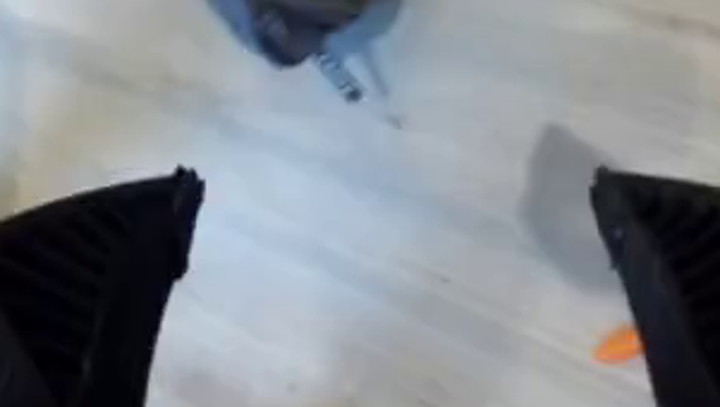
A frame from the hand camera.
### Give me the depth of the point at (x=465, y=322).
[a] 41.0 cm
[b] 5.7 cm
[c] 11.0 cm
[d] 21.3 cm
a

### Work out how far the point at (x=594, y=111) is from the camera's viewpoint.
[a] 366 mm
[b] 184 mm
a

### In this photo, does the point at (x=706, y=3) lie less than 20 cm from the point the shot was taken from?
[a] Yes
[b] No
b

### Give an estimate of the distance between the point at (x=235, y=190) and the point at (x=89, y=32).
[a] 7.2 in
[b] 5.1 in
b

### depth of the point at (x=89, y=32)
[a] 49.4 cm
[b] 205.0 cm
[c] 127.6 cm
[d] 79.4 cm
a

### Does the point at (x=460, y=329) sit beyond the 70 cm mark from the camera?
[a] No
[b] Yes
a

